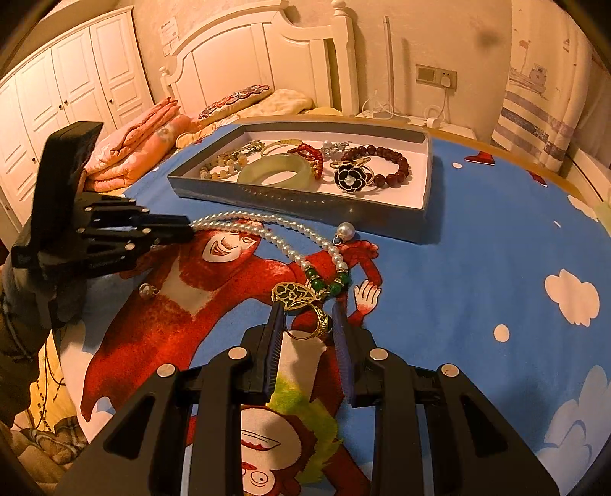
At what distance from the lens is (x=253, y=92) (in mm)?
858

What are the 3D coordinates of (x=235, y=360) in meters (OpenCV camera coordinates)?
(-0.025, 0.037, 0.072)

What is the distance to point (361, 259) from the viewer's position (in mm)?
165

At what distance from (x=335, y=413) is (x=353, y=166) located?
7.42 inches

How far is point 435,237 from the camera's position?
0.547 feet

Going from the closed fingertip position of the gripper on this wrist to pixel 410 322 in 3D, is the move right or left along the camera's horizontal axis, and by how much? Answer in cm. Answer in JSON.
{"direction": "right", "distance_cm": 6.1}

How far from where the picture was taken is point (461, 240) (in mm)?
161

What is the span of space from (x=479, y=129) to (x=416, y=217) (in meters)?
0.990

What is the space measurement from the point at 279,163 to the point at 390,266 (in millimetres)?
176

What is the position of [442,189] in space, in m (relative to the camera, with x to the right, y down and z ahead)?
(0.139, -0.064, 0.207)

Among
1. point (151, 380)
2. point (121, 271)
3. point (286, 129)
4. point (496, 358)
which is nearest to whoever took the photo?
point (151, 380)

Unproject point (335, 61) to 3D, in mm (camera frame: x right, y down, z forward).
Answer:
(129, -856, 795)

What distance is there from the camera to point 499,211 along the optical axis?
0.577 ft

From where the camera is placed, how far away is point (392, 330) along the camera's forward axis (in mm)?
126

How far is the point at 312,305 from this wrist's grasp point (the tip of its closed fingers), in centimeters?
1.4

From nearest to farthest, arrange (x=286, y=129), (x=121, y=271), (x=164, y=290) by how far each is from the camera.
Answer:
1. (x=121, y=271)
2. (x=164, y=290)
3. (x=286, y=129)

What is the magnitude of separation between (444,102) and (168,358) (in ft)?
3.711

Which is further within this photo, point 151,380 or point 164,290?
point 164,290

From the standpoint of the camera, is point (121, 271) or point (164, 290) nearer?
point (121, 271)

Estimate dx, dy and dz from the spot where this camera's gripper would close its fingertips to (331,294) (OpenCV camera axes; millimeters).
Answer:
(14, -10, 17)

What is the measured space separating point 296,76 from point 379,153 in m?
1.005

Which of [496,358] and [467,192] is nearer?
[496,358]

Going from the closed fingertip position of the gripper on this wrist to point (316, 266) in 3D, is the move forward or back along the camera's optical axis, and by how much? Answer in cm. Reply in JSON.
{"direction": "forward", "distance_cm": 3.7}

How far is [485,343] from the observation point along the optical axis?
0.105 metres

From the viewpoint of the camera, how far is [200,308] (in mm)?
154

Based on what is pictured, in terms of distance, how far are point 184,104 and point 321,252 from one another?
6.369 ft

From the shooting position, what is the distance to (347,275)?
154 millimetres
